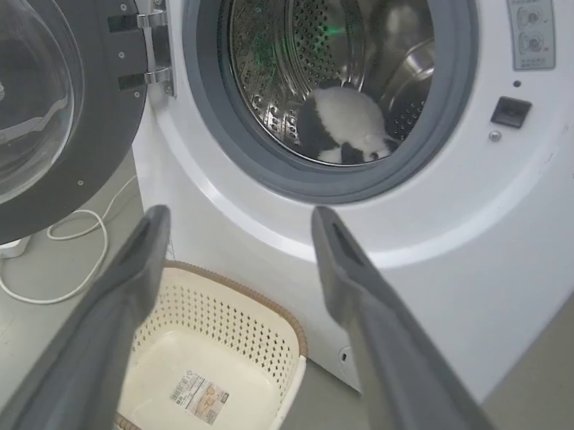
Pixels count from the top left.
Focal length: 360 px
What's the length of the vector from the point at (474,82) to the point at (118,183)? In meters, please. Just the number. 0.984
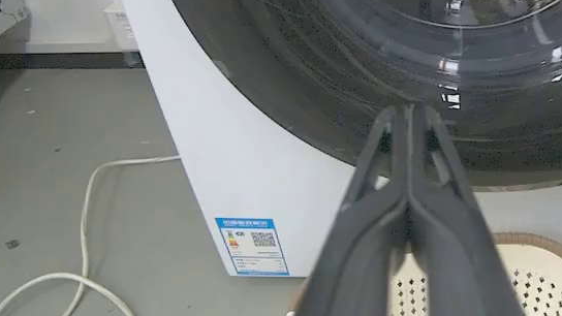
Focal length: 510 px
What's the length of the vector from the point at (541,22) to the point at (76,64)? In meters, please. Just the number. 1.143
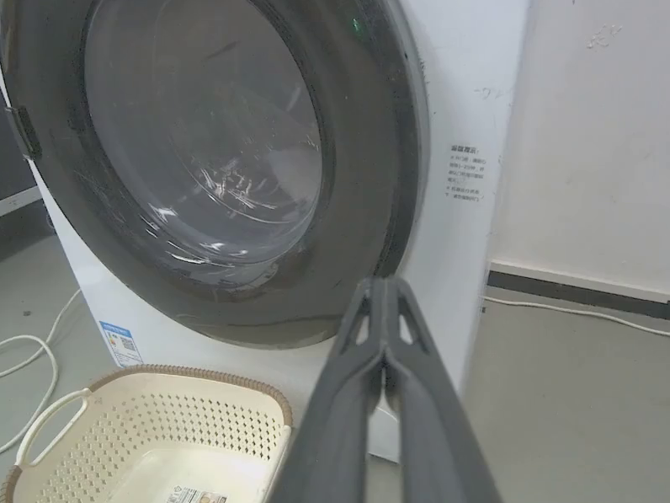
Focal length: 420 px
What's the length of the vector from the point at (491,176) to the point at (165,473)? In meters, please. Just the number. 0.617
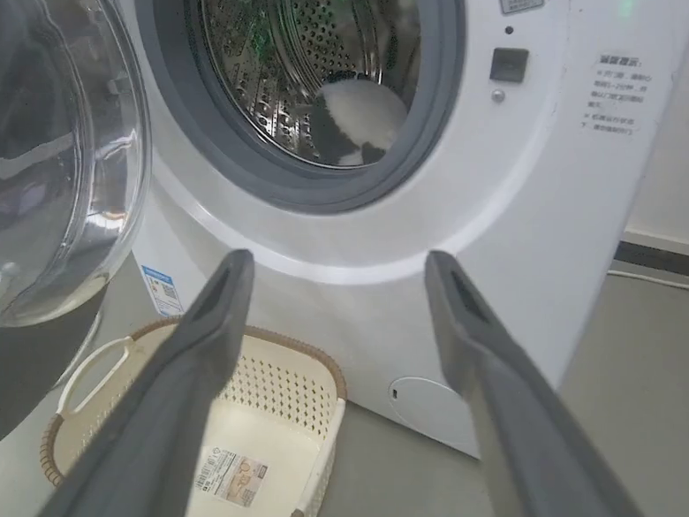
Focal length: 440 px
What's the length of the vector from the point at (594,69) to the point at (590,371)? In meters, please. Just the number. 0.554
